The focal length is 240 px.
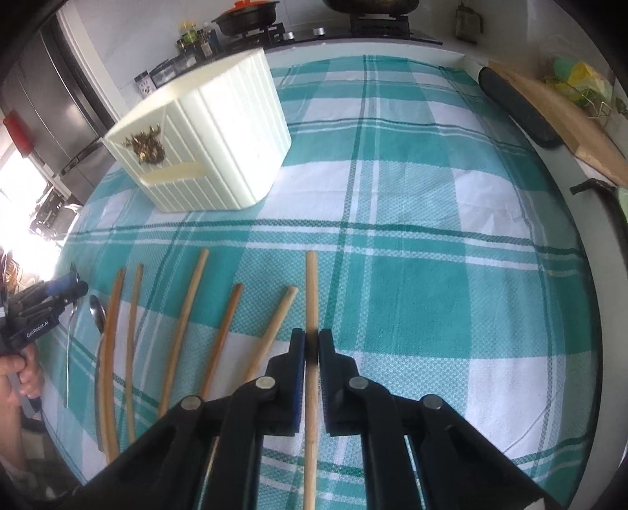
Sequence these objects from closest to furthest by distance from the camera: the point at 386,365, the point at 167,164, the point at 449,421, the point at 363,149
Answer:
the point at 449,421 < the point at 386,365 < the point at 167,164 < the point at 363,149

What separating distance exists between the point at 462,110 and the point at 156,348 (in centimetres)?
48.2

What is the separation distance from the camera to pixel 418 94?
0.916 ft

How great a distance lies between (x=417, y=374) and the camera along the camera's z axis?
0.422ft

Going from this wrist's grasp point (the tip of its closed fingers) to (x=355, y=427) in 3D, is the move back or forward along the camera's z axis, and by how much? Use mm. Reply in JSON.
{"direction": "back", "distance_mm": 69}

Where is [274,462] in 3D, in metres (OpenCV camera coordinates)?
(-0.023, 0.123, 0.118)

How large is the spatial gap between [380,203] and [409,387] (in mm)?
143

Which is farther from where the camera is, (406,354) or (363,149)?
(363,149)

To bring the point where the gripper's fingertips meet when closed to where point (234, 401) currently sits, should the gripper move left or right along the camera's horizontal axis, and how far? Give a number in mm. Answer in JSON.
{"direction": "left", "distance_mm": 23}

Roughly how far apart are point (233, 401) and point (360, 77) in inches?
19.76

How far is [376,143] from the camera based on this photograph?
226mm

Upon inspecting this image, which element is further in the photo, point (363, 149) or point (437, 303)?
point (363, 149)

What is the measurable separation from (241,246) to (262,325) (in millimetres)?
72

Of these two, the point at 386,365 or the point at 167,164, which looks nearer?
the point at 386,365

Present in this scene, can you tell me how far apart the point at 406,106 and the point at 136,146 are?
0.331m

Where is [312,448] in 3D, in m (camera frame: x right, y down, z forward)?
(0.001, 0.093, 0.102)

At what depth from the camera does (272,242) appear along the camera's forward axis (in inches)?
7.66

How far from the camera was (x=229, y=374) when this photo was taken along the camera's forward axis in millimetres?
152

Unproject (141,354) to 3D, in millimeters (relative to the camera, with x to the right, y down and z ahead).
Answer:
(-153, 75, 170)

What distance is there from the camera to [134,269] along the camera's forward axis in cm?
21.9

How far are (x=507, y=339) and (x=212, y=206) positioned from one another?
10.93 inches

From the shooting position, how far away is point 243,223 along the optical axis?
0.688 feet

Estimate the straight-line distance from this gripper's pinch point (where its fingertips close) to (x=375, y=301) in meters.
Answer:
0.053

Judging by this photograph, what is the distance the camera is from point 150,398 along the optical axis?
5.90 inches

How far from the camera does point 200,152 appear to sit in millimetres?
155

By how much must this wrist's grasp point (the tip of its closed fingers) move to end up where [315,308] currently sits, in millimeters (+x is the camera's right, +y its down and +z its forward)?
(2, -16, 5)

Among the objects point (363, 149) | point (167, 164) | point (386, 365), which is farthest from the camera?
point (363, 149)
